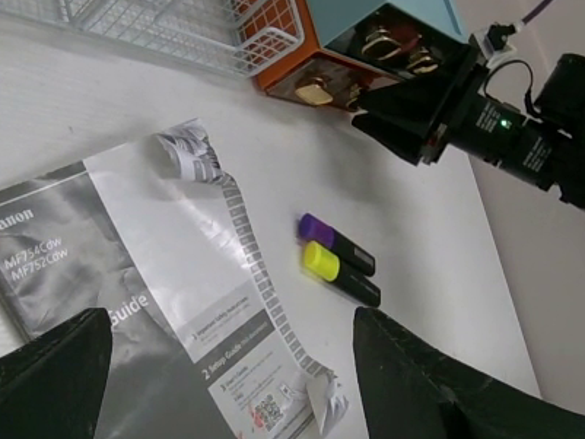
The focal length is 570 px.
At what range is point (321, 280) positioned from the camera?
1.729ft

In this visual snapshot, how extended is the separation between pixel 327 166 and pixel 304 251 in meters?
0.12

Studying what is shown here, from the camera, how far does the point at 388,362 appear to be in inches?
4.29

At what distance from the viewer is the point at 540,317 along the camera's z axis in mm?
843

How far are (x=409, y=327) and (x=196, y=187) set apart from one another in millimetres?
319

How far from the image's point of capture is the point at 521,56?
0.90m

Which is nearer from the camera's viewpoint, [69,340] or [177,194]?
[69,340]

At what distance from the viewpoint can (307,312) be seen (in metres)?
0.50

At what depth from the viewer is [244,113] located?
1.740 feet

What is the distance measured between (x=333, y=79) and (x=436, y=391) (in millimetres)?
505

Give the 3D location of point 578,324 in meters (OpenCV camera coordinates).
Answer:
(0.396, 0.147, 0.810)

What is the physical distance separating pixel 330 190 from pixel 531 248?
417 mm

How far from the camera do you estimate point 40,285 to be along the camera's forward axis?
31.5 cm

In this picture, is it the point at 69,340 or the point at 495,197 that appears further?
the point at 495,197

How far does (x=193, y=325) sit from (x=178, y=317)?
0.01m

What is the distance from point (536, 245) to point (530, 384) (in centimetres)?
19.9

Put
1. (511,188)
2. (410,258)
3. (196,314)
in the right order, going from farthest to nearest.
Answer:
(511,188) → (410,258) → (196,314)

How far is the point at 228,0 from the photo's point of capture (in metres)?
0.57

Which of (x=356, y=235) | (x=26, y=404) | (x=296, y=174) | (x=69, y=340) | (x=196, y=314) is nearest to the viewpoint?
(x=26, y=404)

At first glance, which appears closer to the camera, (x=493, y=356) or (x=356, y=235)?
(x=356, y=235)

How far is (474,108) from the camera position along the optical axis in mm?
548

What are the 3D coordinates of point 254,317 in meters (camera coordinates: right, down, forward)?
(-0.029, 0.073, 0.422)

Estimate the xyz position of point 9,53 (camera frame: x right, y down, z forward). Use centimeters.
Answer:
(-18.5, -10.9, 36.6)
